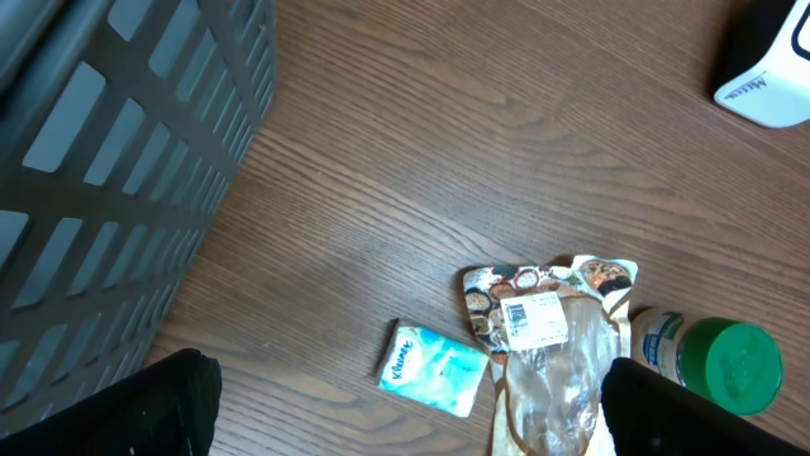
remaining fingertip advance to the green-lidded jar at pixel (715,354) (centimeters) = 15.0
L/R of the green-lidded jar at pixel (715,354) w.r.t. gripper = right
sideways offset of the grey basket at pixel (139,177) from fingertips (centimeters) = 10.2 to the left
the glossy teal tissue pack at pixel (432,367) L/R of the jaws = right
the grey basket at pixel (139,177) camera range (centimeters) = 15.7
